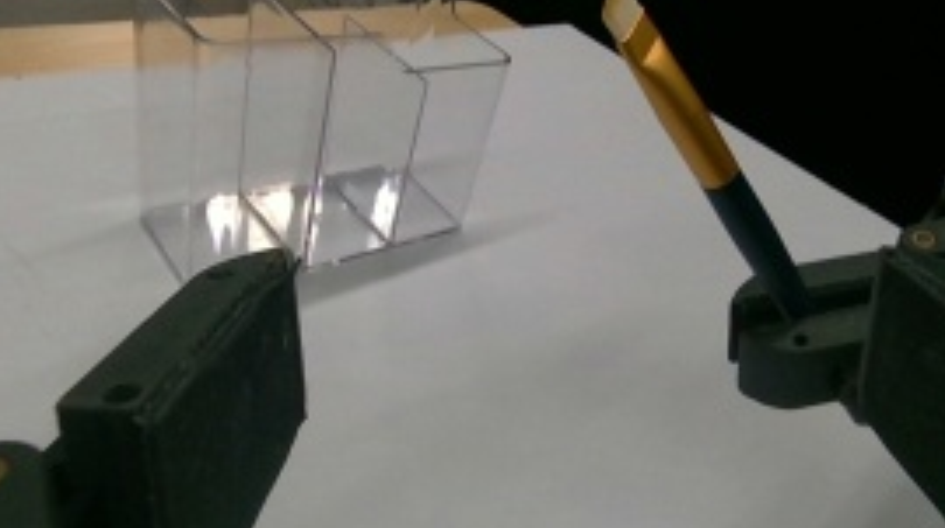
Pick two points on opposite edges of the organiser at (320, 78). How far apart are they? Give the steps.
Physical size ≈ 13.2 cm
Edge pixels: (141, 120), (491, 120)
Size in the image = 491 - 141 = 350 px
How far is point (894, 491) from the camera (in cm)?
28.7
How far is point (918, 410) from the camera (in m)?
0.084
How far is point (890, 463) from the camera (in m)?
0.298
